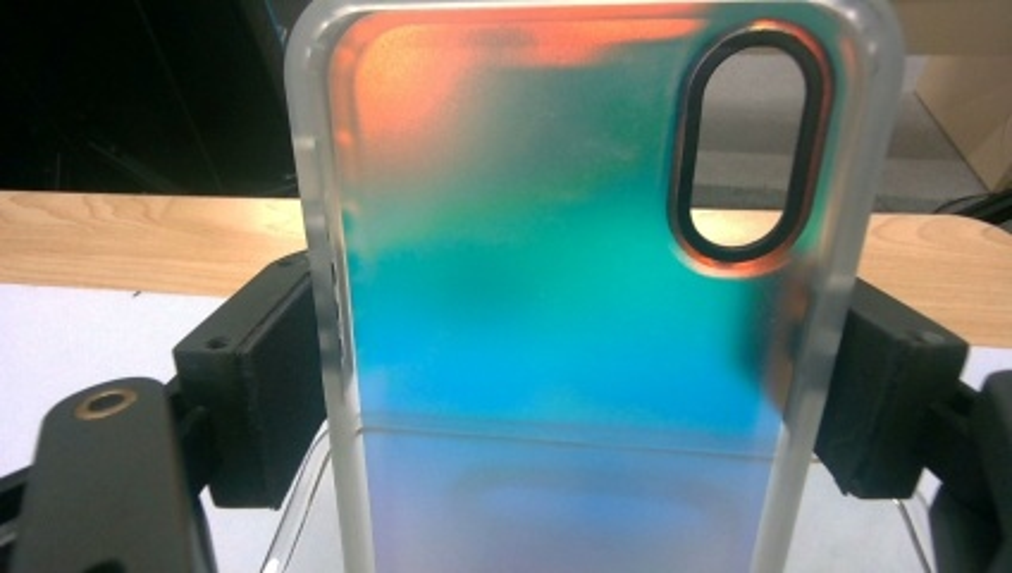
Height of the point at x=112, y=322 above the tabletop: 0.021 m
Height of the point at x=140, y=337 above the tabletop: 0.021 m
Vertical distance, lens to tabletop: 0.179 m
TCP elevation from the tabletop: 0.095 m
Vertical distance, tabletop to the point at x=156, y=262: 0.000 m
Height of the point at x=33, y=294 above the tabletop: 0.021 m
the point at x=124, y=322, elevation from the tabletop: 0.021 m
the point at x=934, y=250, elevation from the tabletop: 0.000 m
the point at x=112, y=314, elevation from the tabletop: 0.021 m
